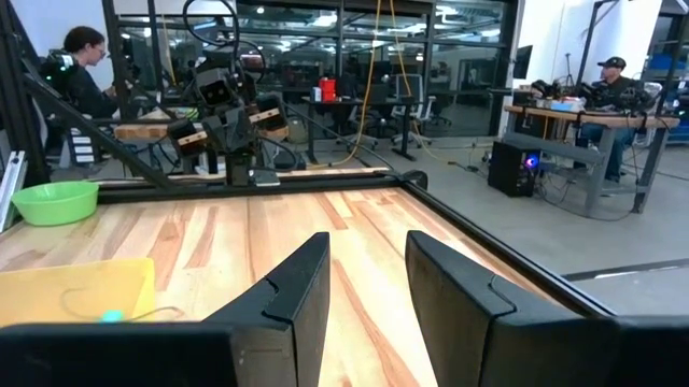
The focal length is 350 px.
Horizontally, the yellow bin @ (x=62, y=294) is offset from the gripper to the left.
In the pointing direction, the distance still to close between the jaws and the yellow bin @ (x=62, y=294) is 0.184 meters.
In image space, the end effector points at the yellow bin @ (x=62, y=294) after moving down.
